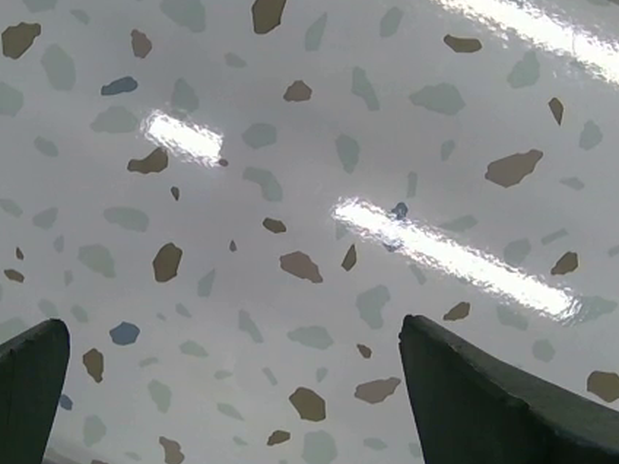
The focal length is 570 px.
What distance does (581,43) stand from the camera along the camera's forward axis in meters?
0.218

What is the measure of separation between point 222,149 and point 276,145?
2.3 cm

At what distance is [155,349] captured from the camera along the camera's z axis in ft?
0.900

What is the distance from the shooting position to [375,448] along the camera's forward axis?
287 mm

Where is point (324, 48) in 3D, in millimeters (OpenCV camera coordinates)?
(6, -72, 224)

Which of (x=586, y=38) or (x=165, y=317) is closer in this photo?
(x=586, y=38)

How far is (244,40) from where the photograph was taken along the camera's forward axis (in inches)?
8.80

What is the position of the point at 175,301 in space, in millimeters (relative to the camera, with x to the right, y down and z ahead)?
(-63, 33, 265)

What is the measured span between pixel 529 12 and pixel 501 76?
0.080 feet

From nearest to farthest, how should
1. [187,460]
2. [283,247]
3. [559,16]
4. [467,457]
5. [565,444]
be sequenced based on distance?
[565,444], [467,457], [559,16], [283,247], [187,460]

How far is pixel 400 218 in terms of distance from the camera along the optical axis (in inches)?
9.66

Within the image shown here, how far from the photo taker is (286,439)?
288 millimetres

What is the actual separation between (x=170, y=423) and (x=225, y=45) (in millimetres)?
189

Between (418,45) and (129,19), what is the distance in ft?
0.377

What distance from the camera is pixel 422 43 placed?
0.221 metres

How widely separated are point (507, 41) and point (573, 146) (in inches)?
1.95

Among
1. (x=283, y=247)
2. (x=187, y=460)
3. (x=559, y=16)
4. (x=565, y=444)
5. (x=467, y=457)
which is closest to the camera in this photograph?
(x=565, y=444)

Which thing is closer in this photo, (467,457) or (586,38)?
(467,457)

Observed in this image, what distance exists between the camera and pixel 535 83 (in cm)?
22.4

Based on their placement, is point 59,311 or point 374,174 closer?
point 374,174

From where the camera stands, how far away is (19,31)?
0.226m

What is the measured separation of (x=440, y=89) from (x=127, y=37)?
12.7cm

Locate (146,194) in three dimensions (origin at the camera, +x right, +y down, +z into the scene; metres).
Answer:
(-0.072, -0.016, 0.248)
